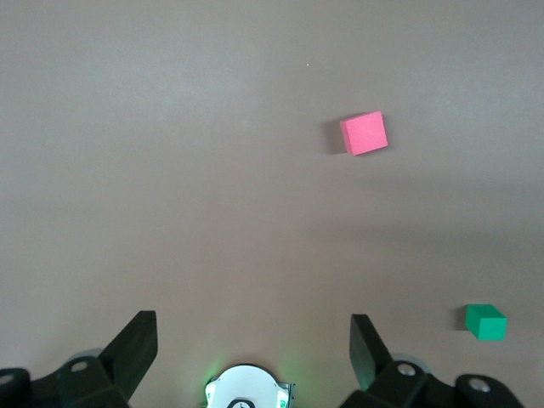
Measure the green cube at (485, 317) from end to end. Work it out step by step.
Real span ≈ 7.0 cm
Edge pixels: (485, 304), (485, 340)
Span in the image = 340 - 304 = 36 px
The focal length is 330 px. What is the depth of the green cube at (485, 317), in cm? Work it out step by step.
Depth = focal length * real span / span in the image = 330 * 7.0 / 36 = 64.2 cm
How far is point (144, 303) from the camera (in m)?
0.710
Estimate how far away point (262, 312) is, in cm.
70.2
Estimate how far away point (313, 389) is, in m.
0.745
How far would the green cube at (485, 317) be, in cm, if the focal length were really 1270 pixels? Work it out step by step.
Depth = focal length * real span / span in the image = 1270 * 7.0 / 36 = 246.9 cm
